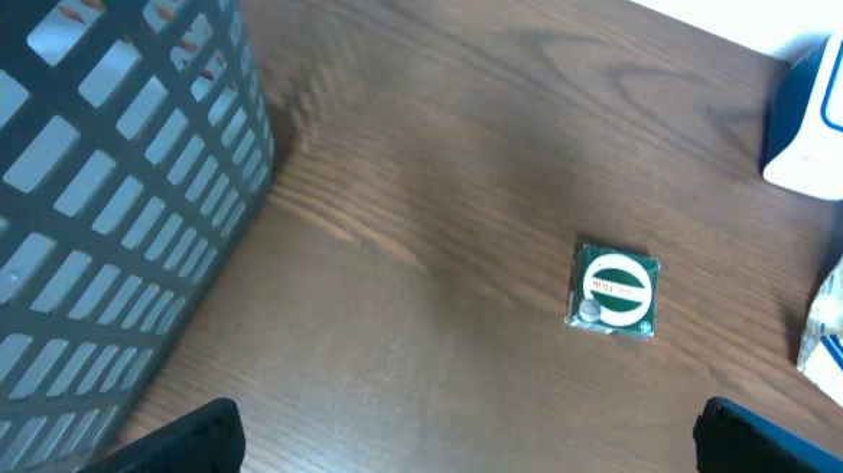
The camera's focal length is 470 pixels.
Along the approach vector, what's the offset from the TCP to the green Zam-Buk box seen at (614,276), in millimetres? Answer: Estimated 253mm.
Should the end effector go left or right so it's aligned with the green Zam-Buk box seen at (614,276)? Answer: right
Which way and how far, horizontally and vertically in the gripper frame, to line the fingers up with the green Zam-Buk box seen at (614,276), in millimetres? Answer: The gripper should go 116mm to the right and 100mm down.
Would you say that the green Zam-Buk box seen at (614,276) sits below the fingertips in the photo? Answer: No.
